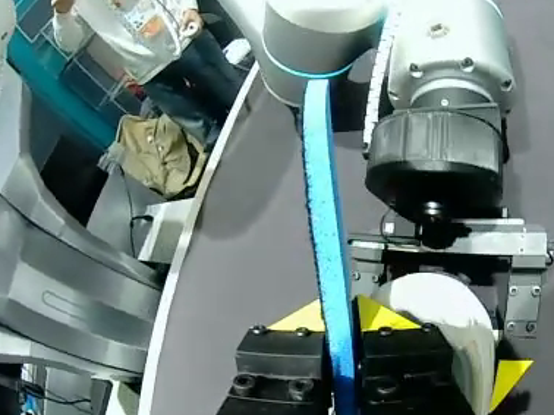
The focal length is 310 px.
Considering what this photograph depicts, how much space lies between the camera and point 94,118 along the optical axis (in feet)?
5.98

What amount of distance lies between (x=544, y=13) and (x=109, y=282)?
36.34 inches

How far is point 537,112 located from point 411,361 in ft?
0.92

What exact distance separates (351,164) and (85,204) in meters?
0.94

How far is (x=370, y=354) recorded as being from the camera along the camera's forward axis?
78 mm

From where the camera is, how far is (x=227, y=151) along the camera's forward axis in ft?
1.61

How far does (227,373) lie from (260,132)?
13.06 inches

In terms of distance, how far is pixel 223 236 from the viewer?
1.285ft

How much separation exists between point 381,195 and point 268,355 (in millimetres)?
96

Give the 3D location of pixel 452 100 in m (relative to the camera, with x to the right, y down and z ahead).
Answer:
(0.103, -0.065, 0.157)

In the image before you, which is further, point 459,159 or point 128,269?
point 128,269

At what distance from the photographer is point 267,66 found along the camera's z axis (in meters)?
0.29

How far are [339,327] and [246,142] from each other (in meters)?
0.41

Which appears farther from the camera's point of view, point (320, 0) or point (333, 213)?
point (320, 0)

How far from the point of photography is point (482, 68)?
0.14 m

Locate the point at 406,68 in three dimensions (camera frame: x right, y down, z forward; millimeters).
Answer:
(81, -90, 173)

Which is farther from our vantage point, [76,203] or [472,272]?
[76,203]

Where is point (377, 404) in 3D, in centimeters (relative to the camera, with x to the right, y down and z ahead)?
(2.2, 5.1, 6.4)

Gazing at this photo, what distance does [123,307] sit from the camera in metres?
0.61

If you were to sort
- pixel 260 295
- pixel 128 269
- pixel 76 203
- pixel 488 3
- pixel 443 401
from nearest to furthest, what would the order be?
pixel 443 401
pixel 488 3
pixel 260 295
pixel 128 269
pixel 76 203

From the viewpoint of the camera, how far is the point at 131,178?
106.8 cm

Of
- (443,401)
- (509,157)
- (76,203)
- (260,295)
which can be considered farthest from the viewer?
(76,203)

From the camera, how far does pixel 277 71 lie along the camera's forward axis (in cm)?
28.3
